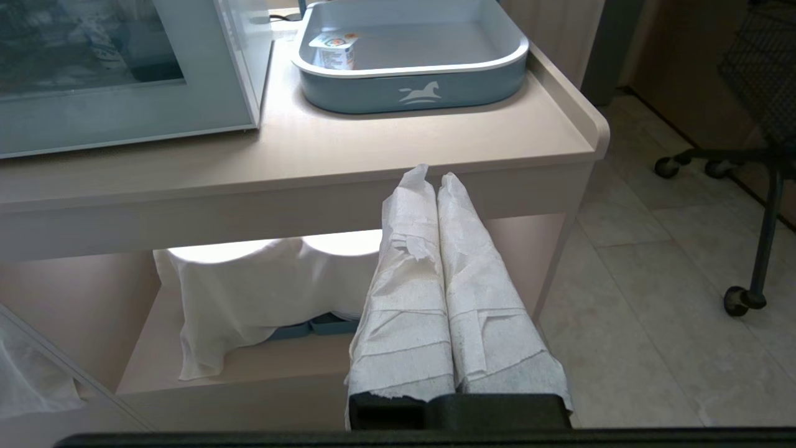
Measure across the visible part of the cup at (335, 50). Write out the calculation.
Actual size ≈ 5.6 cm
Edge pixels: (314, 49), (353, 52)
Apparent size = √((353 − 314)² + (52 − 49)²) = 39 px
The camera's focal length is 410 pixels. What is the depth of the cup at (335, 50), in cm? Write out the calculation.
Distance from the camera = focal length × actual size / apparent size = 410 × 5.6 / 39 = 58.9 cm
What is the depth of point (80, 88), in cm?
45.9
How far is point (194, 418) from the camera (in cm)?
91.2
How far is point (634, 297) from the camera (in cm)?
138.8
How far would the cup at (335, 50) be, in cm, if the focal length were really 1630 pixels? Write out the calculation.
Distance from the camera = focal length × actual size / apparent size = 1630 × 5.6 / 39 = 234.1 cm
